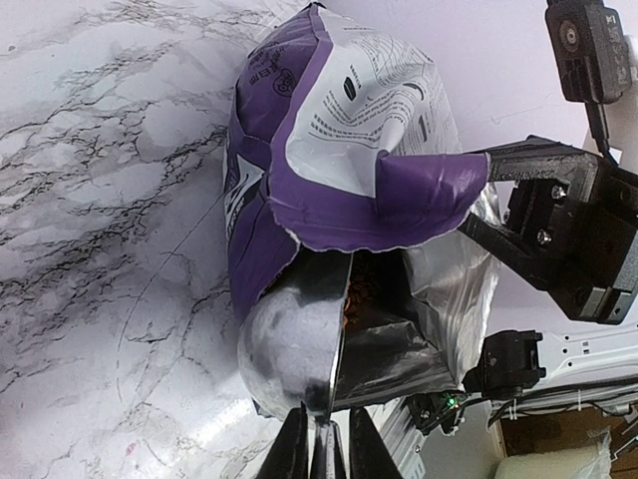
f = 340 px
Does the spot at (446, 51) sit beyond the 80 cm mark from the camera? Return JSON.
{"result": false}
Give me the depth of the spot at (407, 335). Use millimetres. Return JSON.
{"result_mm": 203}
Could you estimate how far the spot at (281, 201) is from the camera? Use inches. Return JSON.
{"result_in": 4.8}
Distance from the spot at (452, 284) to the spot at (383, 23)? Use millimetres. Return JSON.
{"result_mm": 590}
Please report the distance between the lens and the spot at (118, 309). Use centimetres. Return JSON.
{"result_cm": 17.0}
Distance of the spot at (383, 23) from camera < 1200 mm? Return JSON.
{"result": true}
